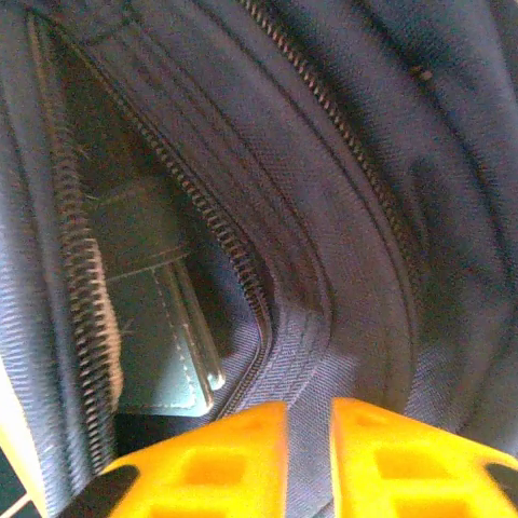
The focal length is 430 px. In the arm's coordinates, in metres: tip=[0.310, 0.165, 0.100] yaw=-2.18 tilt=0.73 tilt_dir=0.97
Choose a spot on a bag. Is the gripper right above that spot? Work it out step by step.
Bag: at (473, 194)
Spot straight below the gripper: (408, 331)
Offset right in the picture: about 0.005 m
Offset up in the picture: about 0.036 m
Picture right, in the arm's axes = (cos(yaw), sin(yaw)) = (cos(-2.18), sin(-2.18)) = (-0.572, -0.820)
Picture up, in the arm's axes = (-sin(yaw), cos(yaw)) = (0.820, -0.572)
Move = offset right * picture right + offset up * picture up = 0.005 * (-0.572, -0.820) + 0.036 * (0.820, -0.572) = (0.027, -0.025) m
Goal = tip + move = (0.310, 0.165) + (0.027, -0.025) = (0.337, 0.140) m
Distance to move = sqrt(0.027^2 + (-0.025)^2) = 0.037 m
Lined up (within 0.02 m)? 0.037 >= 0.02, so no
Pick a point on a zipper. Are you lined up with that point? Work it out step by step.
Zipper: at (233, 246)
Spot straight below the gripper: (408, 331)
Offset right in the picture: about -0.039 m
Offset up in the picture: about 0.026 m
Picture right, in the arm's axes = (cos(yaw), sin(yaw)) = (cos(-2.18), sin(-2.18)) = (-0.572, -0.820)
Picture up, in the arm's axes = (-sin(yaw), cos(yaw)) = (0.820, -0.572)
Move = offset right * picture right + offset up * picture up = -0.039 * (-0.572, -0.820) + 0.026 * (0.820, -0.572) = (0.044, 0.017) m
Goal = tip + move = (0.310, 0.165) + (0.044, 0.017) = (0.354, 0.182) m
Distance to move = sqrt(0.044^2 + 0.017^2) = 0.047 m
Lined up (within 0.02 m)? 0.047 >= 0.02, so no
